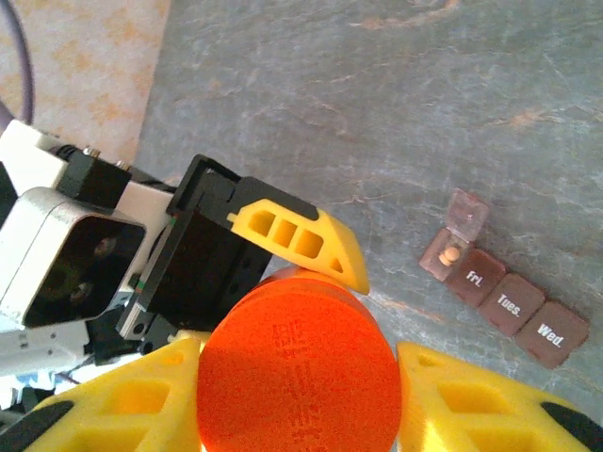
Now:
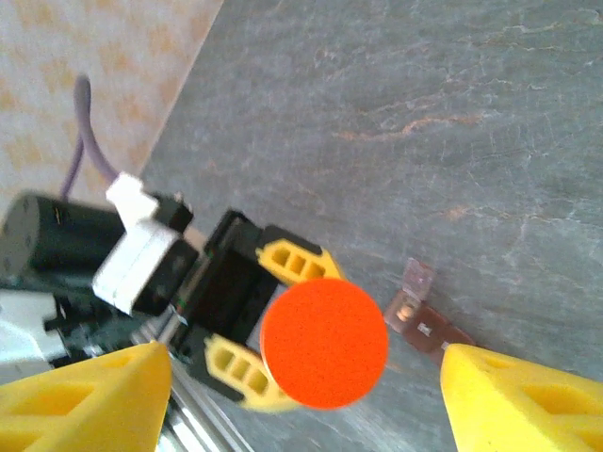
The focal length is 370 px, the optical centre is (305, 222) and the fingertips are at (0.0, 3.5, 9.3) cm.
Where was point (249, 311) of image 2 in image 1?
[238, 282]
